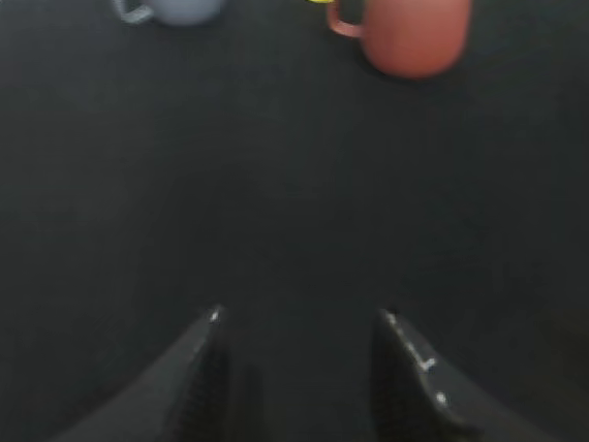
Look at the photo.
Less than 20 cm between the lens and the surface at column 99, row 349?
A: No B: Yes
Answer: A
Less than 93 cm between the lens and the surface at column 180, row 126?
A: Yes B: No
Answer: A
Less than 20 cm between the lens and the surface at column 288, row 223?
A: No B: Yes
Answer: A
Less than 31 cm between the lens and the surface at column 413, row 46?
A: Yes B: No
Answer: B
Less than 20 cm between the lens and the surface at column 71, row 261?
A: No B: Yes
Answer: A
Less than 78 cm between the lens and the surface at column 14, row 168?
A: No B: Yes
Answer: B
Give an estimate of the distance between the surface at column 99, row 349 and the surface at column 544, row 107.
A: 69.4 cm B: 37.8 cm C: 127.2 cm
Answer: B
